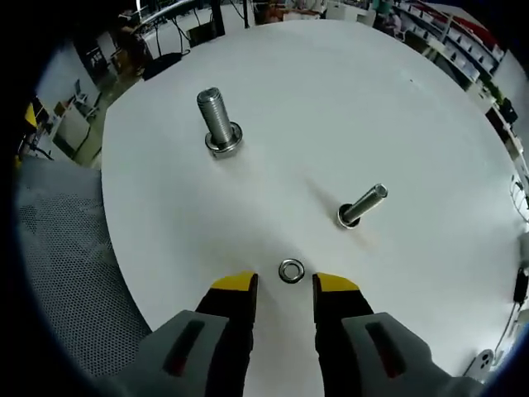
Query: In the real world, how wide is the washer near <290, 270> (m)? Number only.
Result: 0.020
